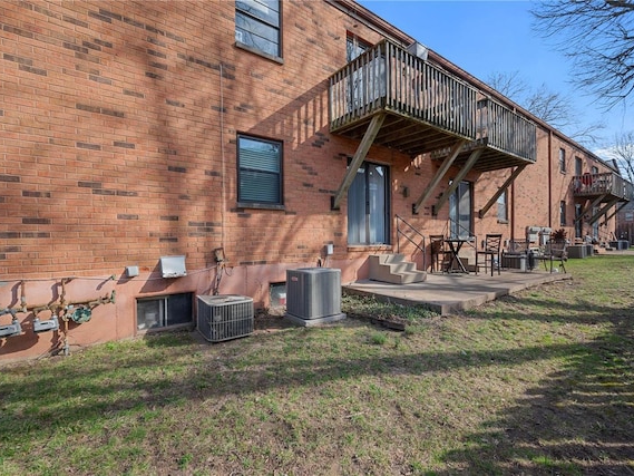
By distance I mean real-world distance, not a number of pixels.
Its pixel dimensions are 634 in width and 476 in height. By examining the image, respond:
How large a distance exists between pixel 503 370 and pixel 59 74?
22.0ft

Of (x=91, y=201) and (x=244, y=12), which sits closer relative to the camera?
(x=91, y=201)

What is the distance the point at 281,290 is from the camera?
261 inches

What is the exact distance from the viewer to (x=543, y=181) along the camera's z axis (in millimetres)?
16306

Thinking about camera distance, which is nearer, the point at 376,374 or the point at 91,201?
the point at 376,374

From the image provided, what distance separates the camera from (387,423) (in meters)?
2.68

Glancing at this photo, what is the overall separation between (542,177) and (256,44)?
15820 millimetres

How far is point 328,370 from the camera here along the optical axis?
3600mm

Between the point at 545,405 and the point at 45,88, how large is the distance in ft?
22.3

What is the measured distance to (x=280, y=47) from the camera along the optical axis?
22.3 ft

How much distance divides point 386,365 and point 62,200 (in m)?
4.66

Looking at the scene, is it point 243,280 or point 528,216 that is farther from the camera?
point 528,216

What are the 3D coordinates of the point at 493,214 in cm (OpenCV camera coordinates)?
(680, -91, 1248)

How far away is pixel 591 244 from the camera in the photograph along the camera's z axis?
18.8 metres

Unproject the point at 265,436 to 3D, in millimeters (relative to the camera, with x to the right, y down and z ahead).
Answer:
(-390, 1514, 2512)

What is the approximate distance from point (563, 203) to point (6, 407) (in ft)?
76.8

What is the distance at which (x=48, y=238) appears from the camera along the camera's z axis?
4.33 m

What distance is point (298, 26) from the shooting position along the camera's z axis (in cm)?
702

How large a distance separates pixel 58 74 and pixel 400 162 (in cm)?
734

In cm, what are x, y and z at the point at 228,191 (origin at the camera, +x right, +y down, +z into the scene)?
(-158, -84, 593)

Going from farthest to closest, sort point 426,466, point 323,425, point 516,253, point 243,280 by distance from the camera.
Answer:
point 516,253, point 243,280, point 323,425, point 426,466

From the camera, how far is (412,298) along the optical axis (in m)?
5.93

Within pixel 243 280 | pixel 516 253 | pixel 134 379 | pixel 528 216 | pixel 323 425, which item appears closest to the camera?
pixel 323 425
